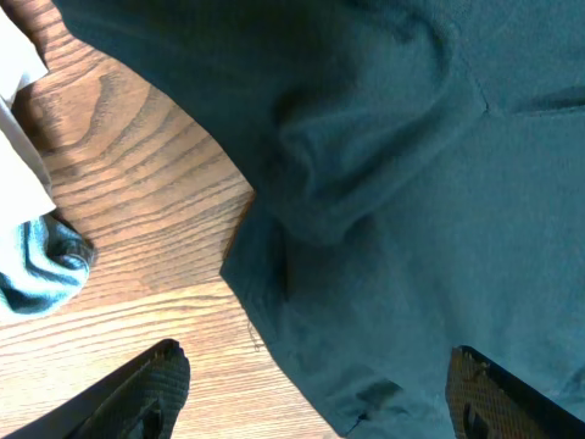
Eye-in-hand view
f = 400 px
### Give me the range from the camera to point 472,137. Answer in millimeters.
181mm

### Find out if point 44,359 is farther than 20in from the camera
No

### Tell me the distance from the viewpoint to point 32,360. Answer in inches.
11.3in

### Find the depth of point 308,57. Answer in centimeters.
17.0cm

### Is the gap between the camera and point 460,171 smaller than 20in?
Yes

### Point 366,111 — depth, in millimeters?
176mm

